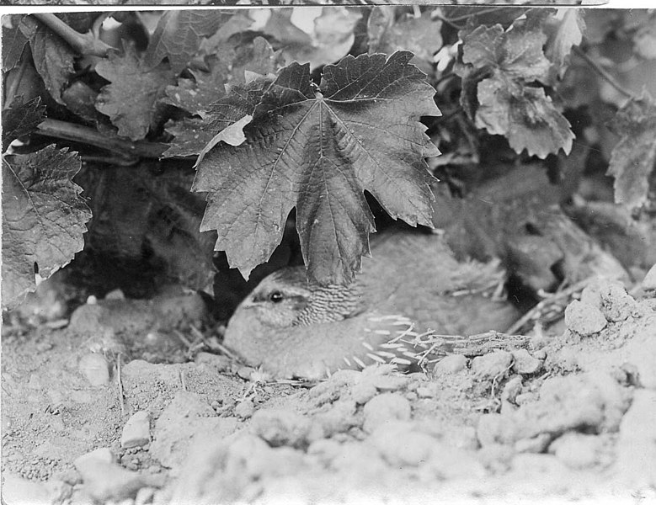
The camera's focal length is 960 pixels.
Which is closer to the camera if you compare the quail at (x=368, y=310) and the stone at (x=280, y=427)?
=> It looks like the stone is nearer.
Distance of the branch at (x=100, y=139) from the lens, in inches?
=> Roughly 25 inches from the viewpoint.
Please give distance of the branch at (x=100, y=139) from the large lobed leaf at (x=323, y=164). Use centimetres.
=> 16 centimetres or so.
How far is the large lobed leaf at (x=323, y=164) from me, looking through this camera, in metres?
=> About 0.59 metres.
